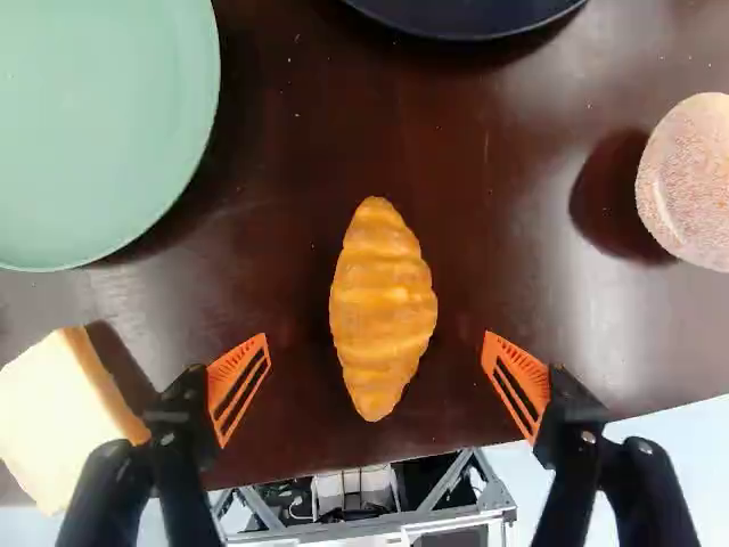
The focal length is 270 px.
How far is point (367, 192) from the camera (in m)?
0.19
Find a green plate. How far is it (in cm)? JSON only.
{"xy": [109, 82], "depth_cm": 16.7}
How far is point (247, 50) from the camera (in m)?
0.17
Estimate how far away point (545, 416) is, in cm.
11.4
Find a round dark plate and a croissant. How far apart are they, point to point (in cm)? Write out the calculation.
Round dark plate: at (441, 19), depth: about 16.6 cm
Croissant: at (383, 302), depth: about 15.0 cm
Difference in the image plane: about 18.3 cm
Depth difference = 16.6 - 15.0 = 1.6 cm
Distance = sqrt(difference in the image plane^2 + depth difference^2) = sqrt(18.3^2 + 1.6^2) = 18.4 cm
